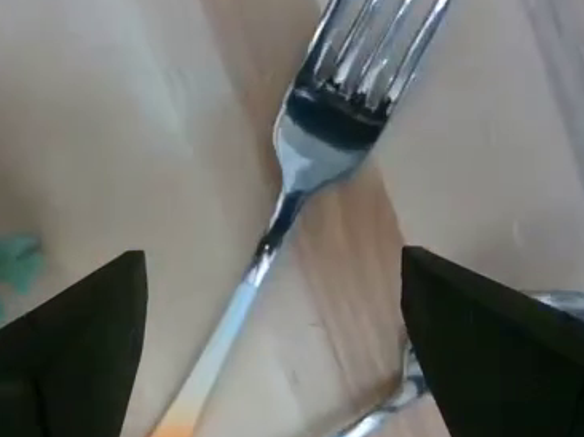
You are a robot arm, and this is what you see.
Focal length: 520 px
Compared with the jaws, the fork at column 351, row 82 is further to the right in the image.
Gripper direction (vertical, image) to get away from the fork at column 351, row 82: down.
